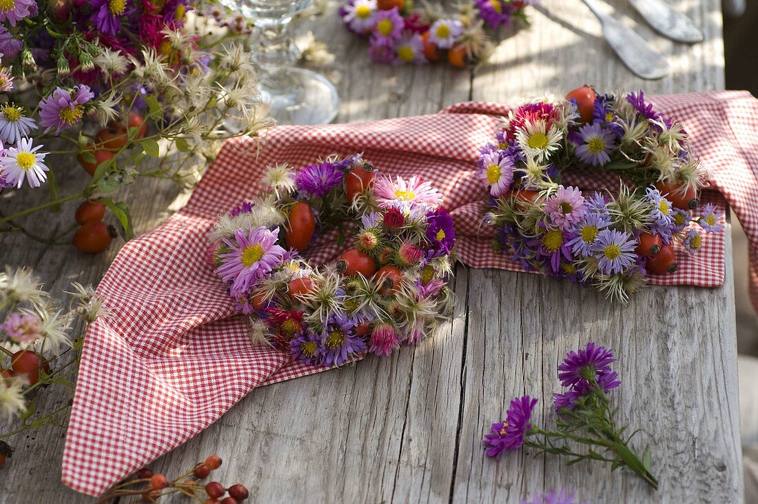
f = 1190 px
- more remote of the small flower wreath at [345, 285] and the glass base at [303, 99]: the glass base
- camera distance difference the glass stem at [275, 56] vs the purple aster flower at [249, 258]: 5.9 inches
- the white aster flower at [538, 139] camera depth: 27.4 inches
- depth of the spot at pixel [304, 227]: 26.9 inches
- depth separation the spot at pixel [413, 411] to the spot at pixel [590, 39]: 9.2 inches
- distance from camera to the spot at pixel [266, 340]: 26.1 inches
